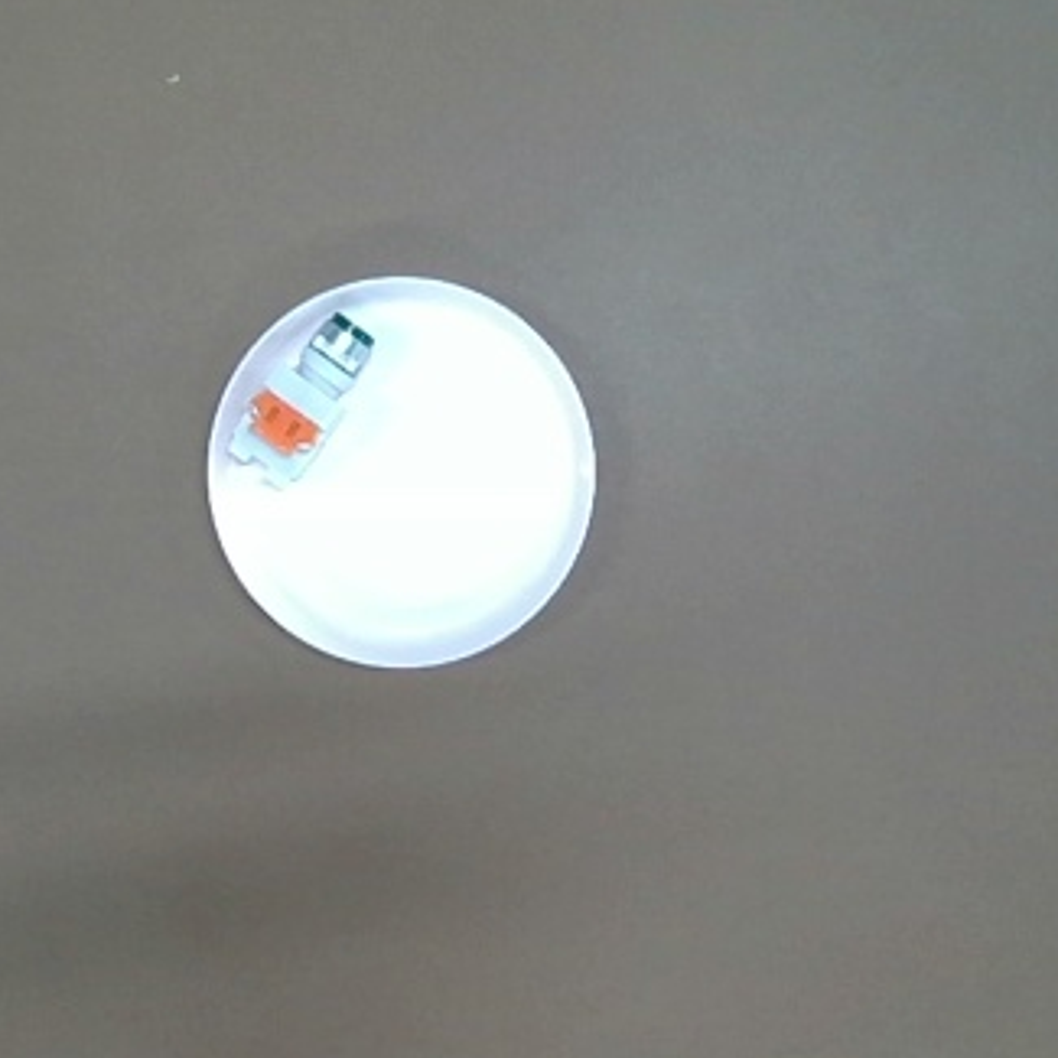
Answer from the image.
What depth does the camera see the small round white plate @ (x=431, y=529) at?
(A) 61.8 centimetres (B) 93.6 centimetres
(A) 61.8 centimetres

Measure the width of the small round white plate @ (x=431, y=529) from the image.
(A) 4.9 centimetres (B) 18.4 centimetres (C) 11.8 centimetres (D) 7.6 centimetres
(B) 18.4 centimetres

